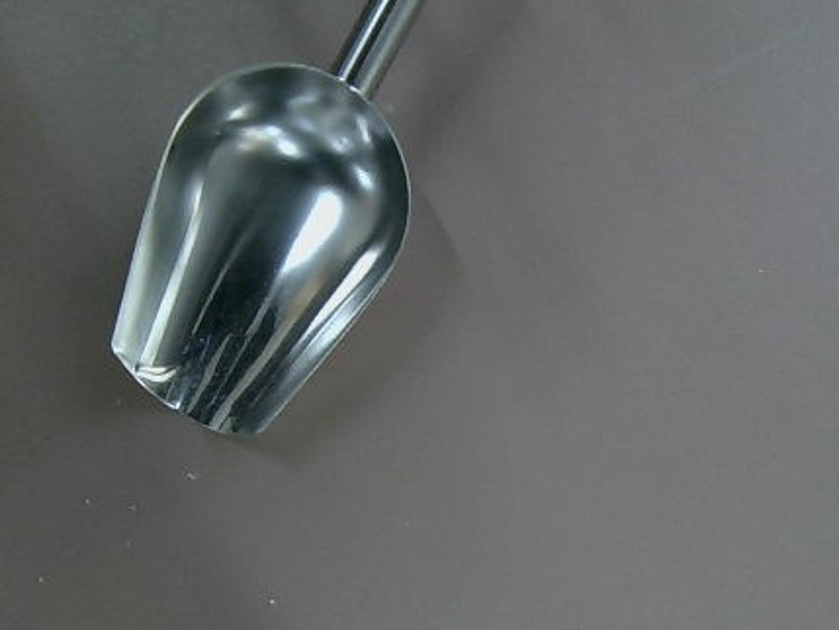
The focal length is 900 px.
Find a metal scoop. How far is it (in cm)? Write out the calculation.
Location: (266, 247)
Opposite edges: (166, 146), (407, 222)
Span in the image = √((407 - 166)² + (222 - 146)²) = 253 px
Actual span ≈ 9.5 cm
Depth = focal length · actual span / span in the image = 900 · 9.5 / 253 = 33.8 cm
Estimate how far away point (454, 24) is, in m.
0.39
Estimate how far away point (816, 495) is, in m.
0.39
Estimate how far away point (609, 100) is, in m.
0.39
